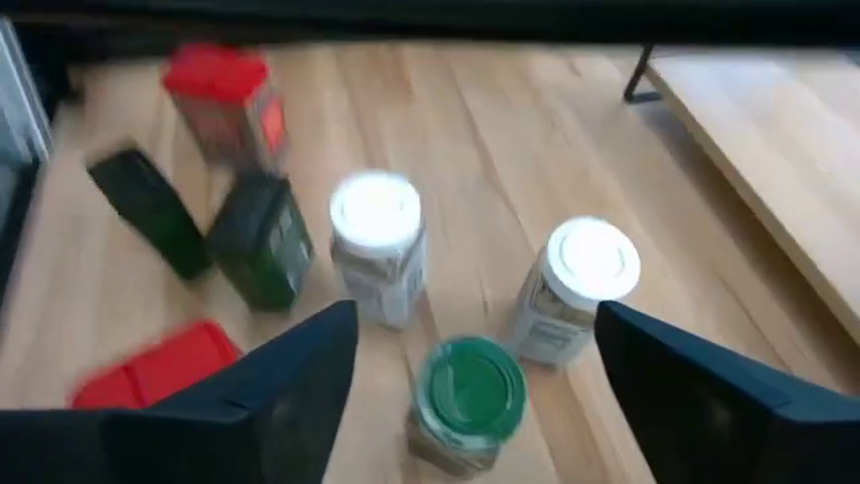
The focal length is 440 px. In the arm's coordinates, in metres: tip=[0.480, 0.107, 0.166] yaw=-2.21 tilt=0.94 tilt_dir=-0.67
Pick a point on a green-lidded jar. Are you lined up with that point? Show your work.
Green-lidded jar: pixel (470, 393)
Going straight down, the gripper lands at: (456, 391)
Gap right in the picture: about 0.006 m
Gap up in the picture: about -0.001 m
Picture right, in the arm's axes = (cos(yaw), sin(yaw)) = (cos(-2.21), sin(-2.21)) = (-0.597, -0.803)
Picture up, in the arm's axes = (-sin(yaw), cos(yaw)) = (0.803, -0.597)
Move = gap right * picture right + gap up * picture up = 0.006 * (-0.597, -0.803) + (-0.001) * (0.803, -0.597) = (-0.004, -0.004) m
New position = tip + move = (0.480, 0.107) + (-0.004, -0.004) = (0.476, 0.103) m
Distance to move = sqrt((-0.004)^2 + (-0.004)^2) = 0.006 m
Lined up (within 0.02 m)? 0.006 < 0.02, so yes
